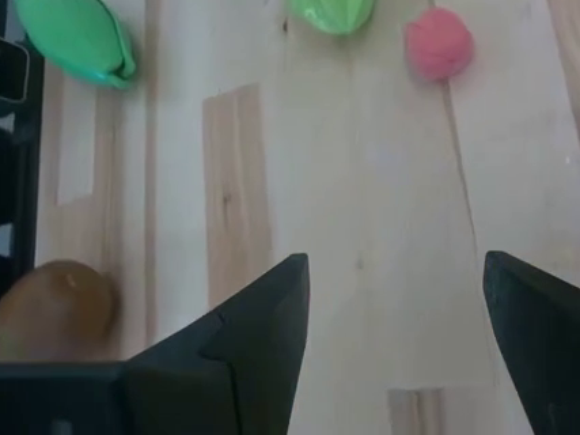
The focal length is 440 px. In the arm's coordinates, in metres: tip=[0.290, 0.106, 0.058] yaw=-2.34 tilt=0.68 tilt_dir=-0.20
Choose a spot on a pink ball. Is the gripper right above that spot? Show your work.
Pink ball: pixel (440, 46)
Spot straight below the gripper: (457, 273)
Offset right in the image ~ 0.002 m
Offset up in the image ~ 0.087 m
Image right, in the arm's axes = (cos(yaw), sin(yaw)) = (cos(-2.34), sin(-2.34)) = (-0.696, -0.718)
Image up, in the arm's axes = (-sin(yaw), cos(yaw)) = (0.718, -0.696)
Move = offset right * image right + offset up * image up = 0.002 * (-0.696, -0.718) + 0.087 * (0.718, -0.696) = (0.061, -0.062) m
New position = tip + move = (0.290, 0.106) + (0.061, -0.062) = (0.351, 0.044) m
Length of the move = sqrt(0.061**2 + (-0.062)**2) = 0.087 m
Lined up (within 0.02 m)? 0.087 >= 0.02, so no
